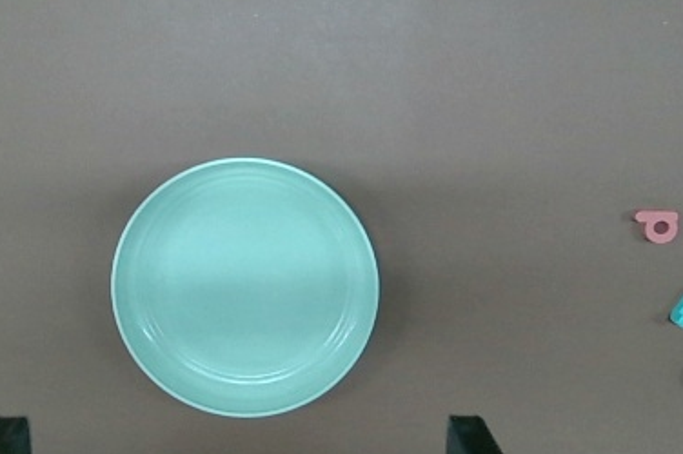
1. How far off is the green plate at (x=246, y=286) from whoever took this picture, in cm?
The camera is 54.4 cm from the green plate at (x=246, y=286).
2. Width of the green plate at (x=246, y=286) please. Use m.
I'd say 0.199 m.
